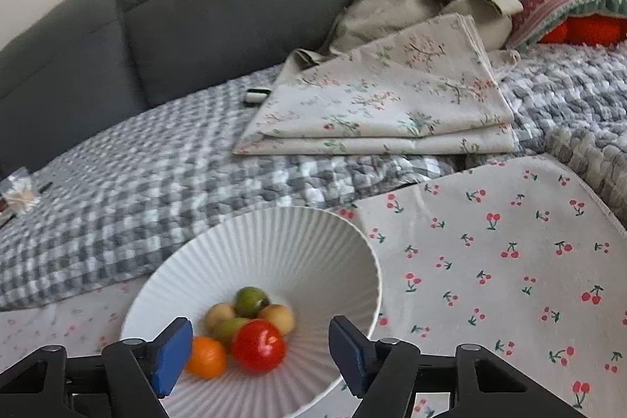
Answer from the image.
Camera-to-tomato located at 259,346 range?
The tomato located at 259,346 sits about 242 millimetres away.
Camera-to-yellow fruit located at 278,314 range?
The yellow fruit located at 278,314 sits about 270 millimetres away.
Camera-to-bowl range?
The bowl sits about 307 millimetres away.
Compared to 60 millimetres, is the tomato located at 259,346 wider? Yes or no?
no
